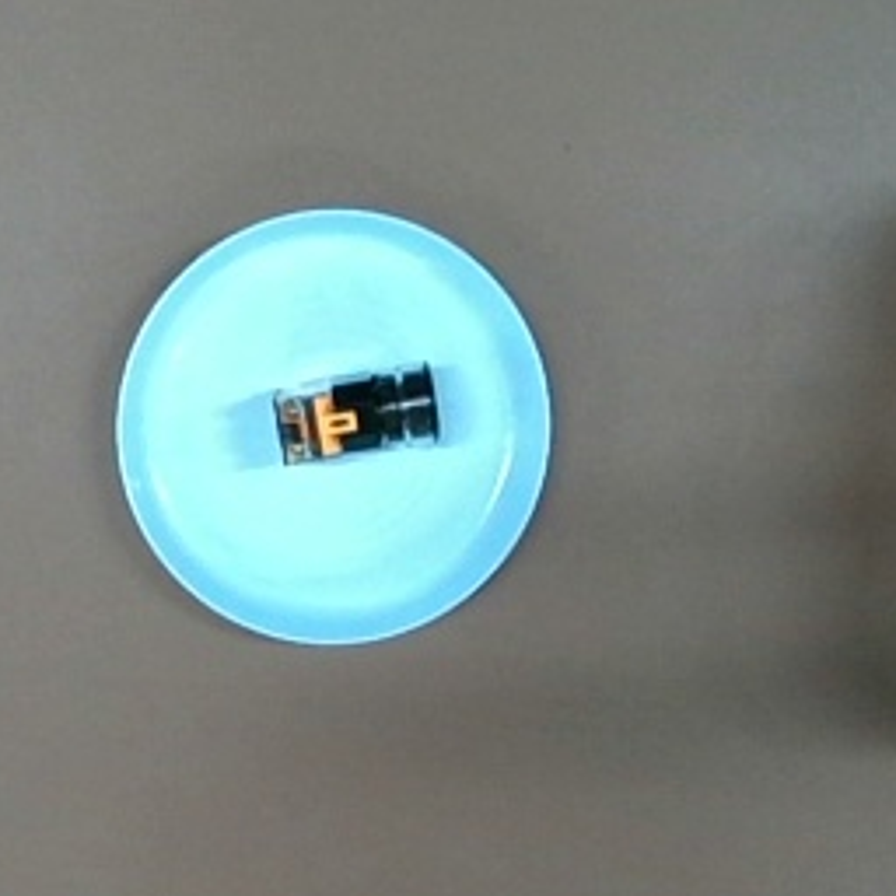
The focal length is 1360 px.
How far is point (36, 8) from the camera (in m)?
0.57
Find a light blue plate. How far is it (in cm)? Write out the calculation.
Position in the image: (358, 547)
Edge pixels: (182, 581), (488, 274)
Apparent size = sqrt((488 - 182)**2 + (581 - 274)**2) = 433 px
Real size ~ 18.7 cm
Distance = focal length * real size / apparent size = 1360 * 18.7 / 433 = 58.7 cm
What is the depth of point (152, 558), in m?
0.61
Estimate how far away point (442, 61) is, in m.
0.58
